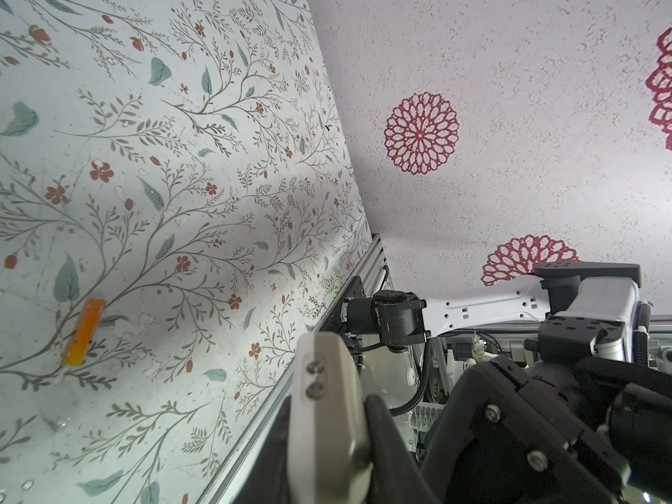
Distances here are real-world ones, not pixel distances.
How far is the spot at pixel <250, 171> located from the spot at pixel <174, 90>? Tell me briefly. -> Estimated: 4.5 in.
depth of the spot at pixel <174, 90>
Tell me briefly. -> Roughly 11.5 in.
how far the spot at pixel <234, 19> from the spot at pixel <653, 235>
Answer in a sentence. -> My estimate is 33.3 in.
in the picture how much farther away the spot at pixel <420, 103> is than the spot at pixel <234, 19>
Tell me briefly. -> Estimated 10.2 in.
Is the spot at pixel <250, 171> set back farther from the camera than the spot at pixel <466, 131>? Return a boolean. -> false
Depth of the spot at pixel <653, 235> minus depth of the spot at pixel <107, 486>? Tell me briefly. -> 14.7 in behind.
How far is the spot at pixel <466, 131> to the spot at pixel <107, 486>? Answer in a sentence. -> That's roughly 29.6 in.
